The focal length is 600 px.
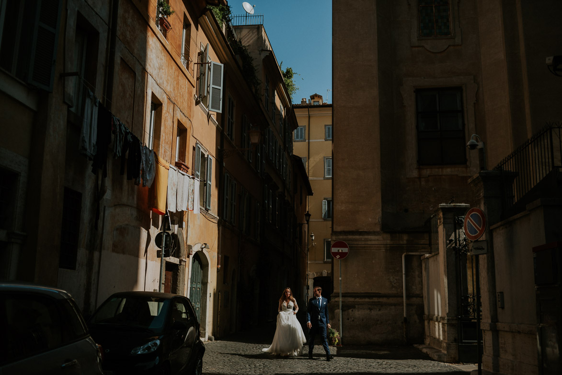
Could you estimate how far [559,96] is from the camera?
17109mm

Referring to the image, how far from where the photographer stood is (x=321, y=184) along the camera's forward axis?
52.5m

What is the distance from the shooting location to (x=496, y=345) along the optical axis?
10.6 metres

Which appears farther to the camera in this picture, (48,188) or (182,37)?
(182,37)

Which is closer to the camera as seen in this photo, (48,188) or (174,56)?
(48,188)

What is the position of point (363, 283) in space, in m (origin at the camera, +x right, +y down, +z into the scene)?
(2.35, 2.71, 16.91)

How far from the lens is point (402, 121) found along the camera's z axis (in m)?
18.2

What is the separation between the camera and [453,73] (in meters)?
18.4

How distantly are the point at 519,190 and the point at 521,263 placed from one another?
359 cm

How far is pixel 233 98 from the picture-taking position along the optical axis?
2325cm

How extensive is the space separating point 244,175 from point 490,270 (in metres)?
15.1

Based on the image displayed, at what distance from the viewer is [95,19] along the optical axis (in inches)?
458

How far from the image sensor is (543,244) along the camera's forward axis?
767 centimetres

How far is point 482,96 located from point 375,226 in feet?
17.1

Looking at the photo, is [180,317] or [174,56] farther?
[174,56]

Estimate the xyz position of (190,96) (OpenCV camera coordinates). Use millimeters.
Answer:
(-2734, -2756, 18031)

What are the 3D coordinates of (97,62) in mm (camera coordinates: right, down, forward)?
(-3611, -2465, 11750)

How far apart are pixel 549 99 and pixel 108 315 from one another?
13.8 metres

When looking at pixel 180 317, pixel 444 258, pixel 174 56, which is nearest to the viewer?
pixel 180 317

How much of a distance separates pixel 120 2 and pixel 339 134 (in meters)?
7.59

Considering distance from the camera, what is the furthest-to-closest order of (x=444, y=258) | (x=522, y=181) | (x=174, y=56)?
(x=174, y=56), (x=444, y=258), (x=522, y=181)

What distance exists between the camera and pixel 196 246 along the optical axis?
18.2m

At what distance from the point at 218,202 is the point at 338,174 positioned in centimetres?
509
